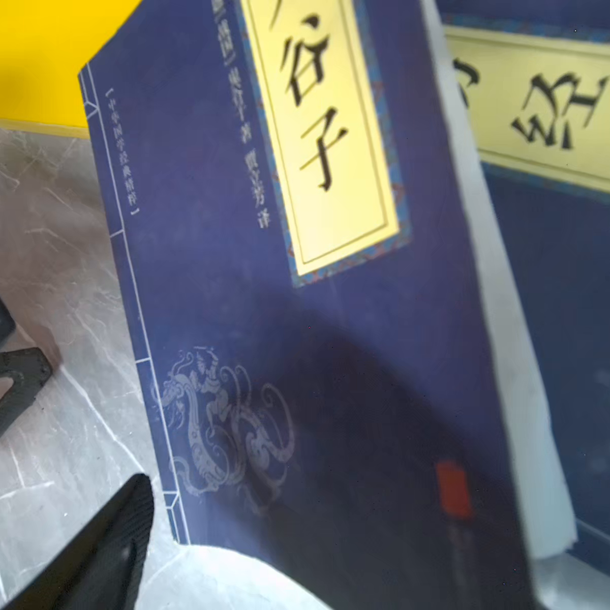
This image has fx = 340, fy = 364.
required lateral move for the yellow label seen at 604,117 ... right
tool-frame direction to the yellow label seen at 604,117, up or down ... up
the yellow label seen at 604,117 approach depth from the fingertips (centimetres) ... 3
